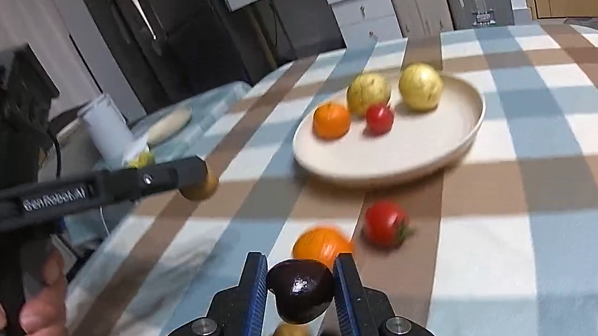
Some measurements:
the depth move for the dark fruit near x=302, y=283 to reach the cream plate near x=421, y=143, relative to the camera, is farther
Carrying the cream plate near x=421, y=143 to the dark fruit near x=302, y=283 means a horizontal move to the left in the frame.
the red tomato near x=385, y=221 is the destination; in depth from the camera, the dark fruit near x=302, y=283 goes farther
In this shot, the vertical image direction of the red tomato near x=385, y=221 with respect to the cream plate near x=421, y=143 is down.
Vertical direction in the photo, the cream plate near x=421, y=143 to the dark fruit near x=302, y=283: down.
